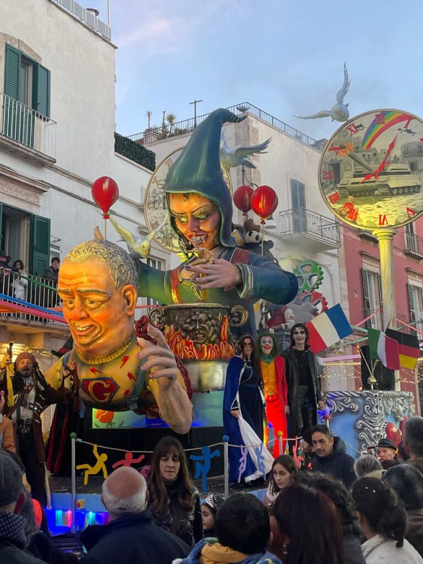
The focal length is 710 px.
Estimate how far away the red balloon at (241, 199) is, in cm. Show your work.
Opposite edges: (243, 185), (243, 213)
Actual size ≈ 39.0 cm
Apparent size = 213 - 185 = 28 px
Depth = focal length * actual size / apparent size = 710 * 39.0 / 28 = 988.9 cm
